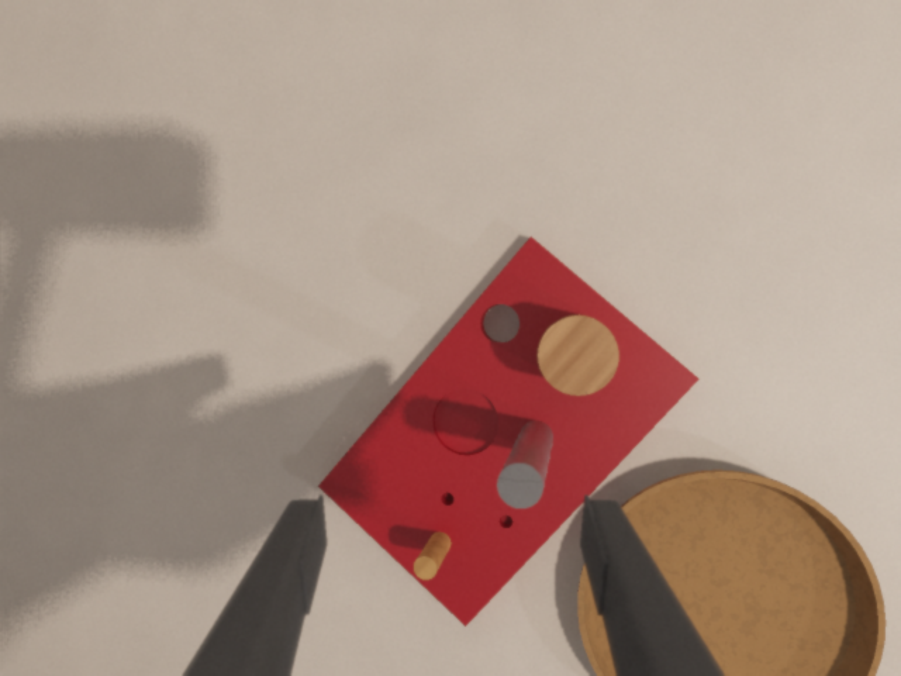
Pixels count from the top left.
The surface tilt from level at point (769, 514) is 0 degrees.
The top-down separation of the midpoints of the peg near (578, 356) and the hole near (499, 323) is 2.9 cm.
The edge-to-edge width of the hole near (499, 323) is 1.4 cm.
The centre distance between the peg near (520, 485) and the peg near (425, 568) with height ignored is 5.3 cm.
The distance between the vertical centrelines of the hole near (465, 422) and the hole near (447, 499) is 2.9 cm.
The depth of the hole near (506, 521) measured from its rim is 0.5 cm.
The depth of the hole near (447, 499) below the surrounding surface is 0.6 cm.
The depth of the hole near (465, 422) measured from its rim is 0.3 cm.
